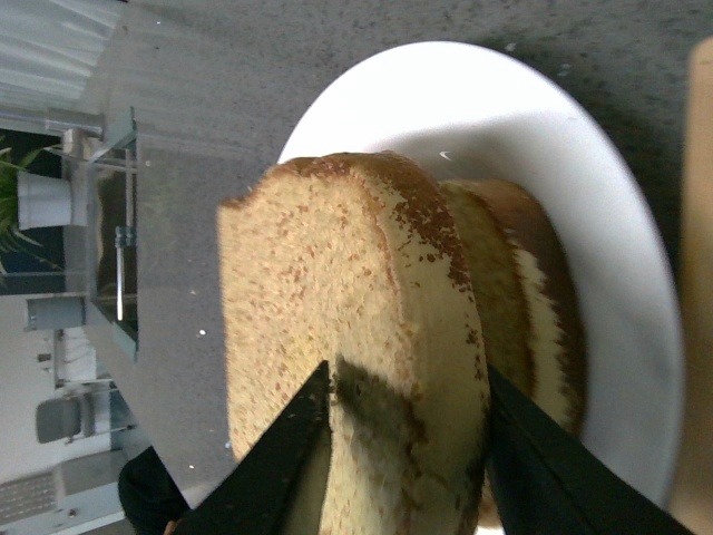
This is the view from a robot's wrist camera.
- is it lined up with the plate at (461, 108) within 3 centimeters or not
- No
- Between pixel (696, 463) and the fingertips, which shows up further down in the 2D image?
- Pixel (696, 463)
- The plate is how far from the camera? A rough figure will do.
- 13 centimeters
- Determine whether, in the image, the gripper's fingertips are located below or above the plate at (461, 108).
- Below
